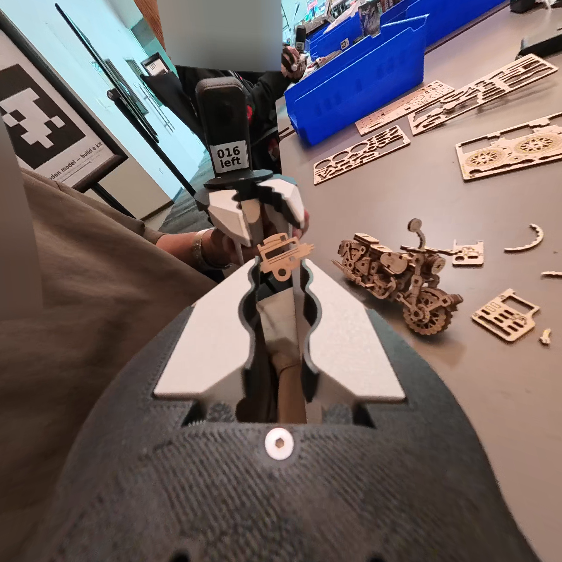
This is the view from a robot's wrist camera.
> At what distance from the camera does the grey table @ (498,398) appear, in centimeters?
14.8
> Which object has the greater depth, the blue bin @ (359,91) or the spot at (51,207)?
blue bin @ (359,91)
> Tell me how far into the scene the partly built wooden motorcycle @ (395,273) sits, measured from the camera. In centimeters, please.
19.9
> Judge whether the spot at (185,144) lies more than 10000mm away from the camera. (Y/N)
N
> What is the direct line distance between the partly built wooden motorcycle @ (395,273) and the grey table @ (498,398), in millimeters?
103
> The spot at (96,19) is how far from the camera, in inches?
148.8
